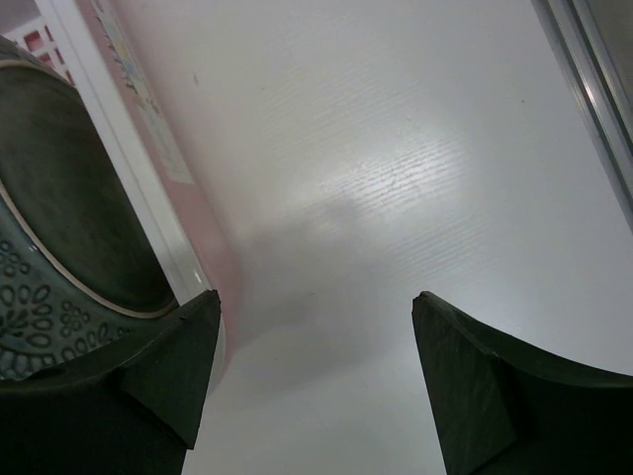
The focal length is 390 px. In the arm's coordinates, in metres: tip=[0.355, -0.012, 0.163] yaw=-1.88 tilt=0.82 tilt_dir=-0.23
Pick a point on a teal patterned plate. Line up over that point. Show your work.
Teal patterned plate: pixel (40, 327)
Going straight down, the gripper lands at: (336, 259)
Error right in the picture ≈ -0.100 m
Error up in the picture ≈ -0.008 m
Picture right, in the arm's axes = (cos(yaw), sin(yaw)) = (cos(-1.88), sin(-1.88)) = (-0.304, -0.953)
Picture up, in the arm's axes = (-sin(yaw), cos(yaw)) = (0.953, -0.304)
Move = error right * picture right + error up * picture up = -0.100 * (-0.304, -0.953) + (-0.008) * (0.953, -0.304) = (0.023, 0.098) m
New position = tip + move = (0.355, -0.012) + (0.023, 0.098) = (0.378, 0.086) m
Length of the move = sqrt(0.023^2 + 0.098^2) = 0.101 m
Lined up before the move (within 0.02 m)? 0.101 >= 0.02, so no
